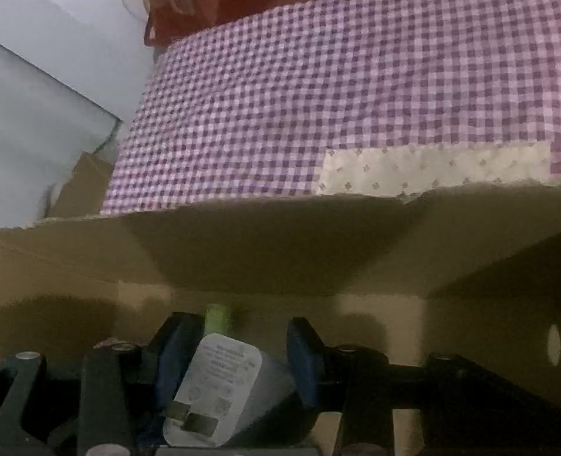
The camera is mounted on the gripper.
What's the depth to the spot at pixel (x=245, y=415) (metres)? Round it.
~0.12 metres
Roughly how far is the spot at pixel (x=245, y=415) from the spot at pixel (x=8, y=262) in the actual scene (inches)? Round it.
~7 inches
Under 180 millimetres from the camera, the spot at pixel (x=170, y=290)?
no
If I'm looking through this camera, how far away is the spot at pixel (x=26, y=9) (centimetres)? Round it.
~69 centimetres
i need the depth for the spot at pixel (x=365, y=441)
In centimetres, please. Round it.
~6 centimetres
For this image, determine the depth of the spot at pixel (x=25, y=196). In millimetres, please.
~992 millimetres
